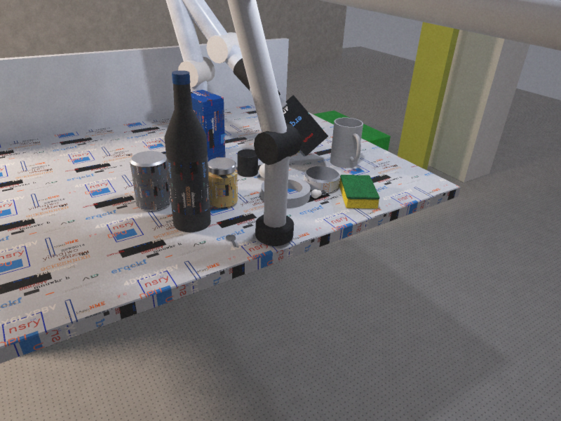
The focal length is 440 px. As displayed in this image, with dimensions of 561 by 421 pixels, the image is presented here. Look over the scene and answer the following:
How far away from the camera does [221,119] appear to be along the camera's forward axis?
43.74 inches

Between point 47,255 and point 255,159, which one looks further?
point 255,159

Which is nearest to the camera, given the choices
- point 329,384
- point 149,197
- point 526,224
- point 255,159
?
point 149,197

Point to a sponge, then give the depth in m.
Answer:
(358,191), 0.972 m

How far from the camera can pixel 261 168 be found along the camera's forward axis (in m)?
1.057

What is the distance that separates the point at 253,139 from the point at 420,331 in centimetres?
99.5

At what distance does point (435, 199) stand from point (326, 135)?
1.005 ft

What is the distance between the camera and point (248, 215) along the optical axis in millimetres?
925

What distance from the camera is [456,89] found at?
8.811ft

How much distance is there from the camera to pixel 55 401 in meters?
1.368

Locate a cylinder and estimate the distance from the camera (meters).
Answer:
[247,163], 1.060 meters

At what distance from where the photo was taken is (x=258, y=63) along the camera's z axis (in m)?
0.704

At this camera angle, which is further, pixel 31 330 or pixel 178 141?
pixel 178 141

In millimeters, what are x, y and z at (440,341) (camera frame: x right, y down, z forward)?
(601, 493, 1642)

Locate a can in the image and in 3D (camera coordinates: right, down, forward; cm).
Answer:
(322, 178), at (9.7, -7.4, 101.1)

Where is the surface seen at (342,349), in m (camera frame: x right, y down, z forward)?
(0.226, 0.507, 1.589)

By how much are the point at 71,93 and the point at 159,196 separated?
0.566m

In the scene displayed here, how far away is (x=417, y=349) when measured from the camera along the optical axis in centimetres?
160.2

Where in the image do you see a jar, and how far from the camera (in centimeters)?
(223,182), 90.9 centimeters

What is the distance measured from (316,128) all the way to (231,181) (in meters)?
0.288

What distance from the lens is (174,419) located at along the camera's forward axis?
4.358 feet
